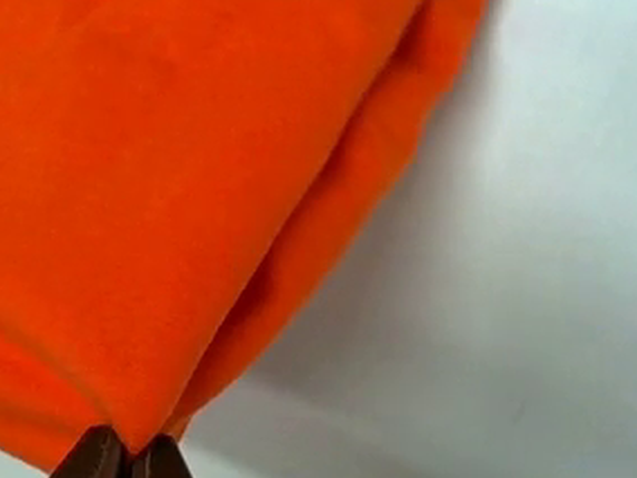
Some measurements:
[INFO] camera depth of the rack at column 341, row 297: No rack in this image
[INFO] viewer distance to the orange cloth at column 54, row 120: 8.0 inches
[INFO] Euclidean the point at column 454, row 171–the point at column 234, row 366: 2.9 inches
